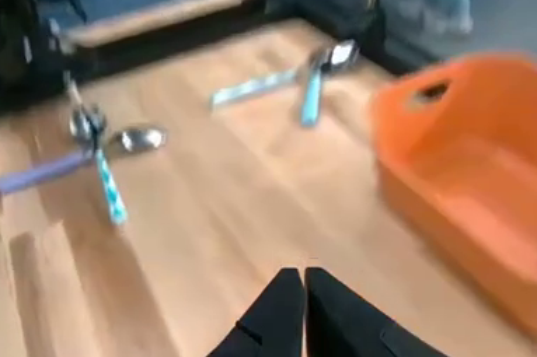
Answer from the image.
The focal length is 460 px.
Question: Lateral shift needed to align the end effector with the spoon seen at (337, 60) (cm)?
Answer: 7.6 centimeters to the right

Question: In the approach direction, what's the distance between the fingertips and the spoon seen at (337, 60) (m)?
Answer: 0.441 meters

